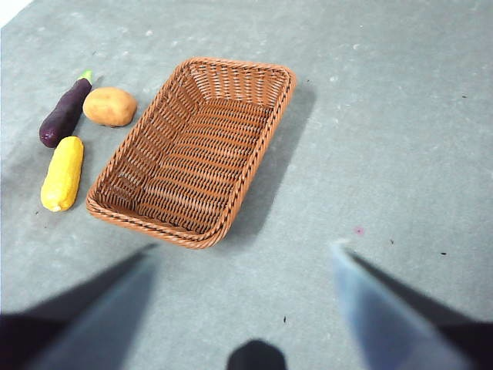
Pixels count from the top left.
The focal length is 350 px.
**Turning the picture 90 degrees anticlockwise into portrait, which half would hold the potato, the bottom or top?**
bottom

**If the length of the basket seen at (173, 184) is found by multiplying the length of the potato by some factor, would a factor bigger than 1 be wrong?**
no

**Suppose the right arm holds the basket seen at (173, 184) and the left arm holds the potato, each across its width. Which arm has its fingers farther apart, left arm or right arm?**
right arm

